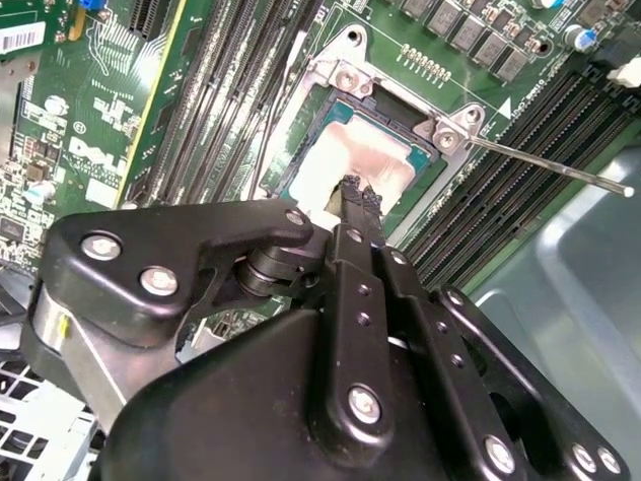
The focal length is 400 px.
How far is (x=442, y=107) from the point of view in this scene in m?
0.158

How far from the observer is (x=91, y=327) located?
6.7cm

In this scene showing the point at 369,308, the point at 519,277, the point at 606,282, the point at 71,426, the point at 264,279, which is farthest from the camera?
the point at 71,426

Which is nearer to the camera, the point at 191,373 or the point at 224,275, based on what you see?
the point at 191,373

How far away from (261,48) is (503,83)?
0.093m

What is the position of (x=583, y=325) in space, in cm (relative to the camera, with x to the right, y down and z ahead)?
(9.9, 3.2, 15.1)

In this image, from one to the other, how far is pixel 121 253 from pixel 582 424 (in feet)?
0.338

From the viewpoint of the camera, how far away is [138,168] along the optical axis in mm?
154

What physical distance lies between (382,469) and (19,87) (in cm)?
19.1

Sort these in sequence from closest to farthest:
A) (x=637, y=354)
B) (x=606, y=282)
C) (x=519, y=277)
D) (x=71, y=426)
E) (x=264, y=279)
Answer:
(x=264, y=279) < (x=637, y=354) < (x=606, y=282) < (x=519, y=277) < (x=71, y=426)

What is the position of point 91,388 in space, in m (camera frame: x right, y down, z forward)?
(-0.037, 0.024, 0.065)

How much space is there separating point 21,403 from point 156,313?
0.235 m

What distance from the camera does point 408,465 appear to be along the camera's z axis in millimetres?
65

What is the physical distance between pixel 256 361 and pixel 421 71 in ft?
0.420

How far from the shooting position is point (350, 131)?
15.8 cm

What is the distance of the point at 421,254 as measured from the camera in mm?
196

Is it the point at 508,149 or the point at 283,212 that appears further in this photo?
the point at 508,149

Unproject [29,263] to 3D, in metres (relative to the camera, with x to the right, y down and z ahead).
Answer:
(-0.156, 0.012, 0.213)

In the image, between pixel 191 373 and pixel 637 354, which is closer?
pixel 191 373

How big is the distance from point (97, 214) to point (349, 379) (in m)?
0.055

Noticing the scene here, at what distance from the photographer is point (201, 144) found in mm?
168

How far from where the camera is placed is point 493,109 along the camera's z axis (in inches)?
6.22

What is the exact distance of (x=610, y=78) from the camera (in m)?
0.139
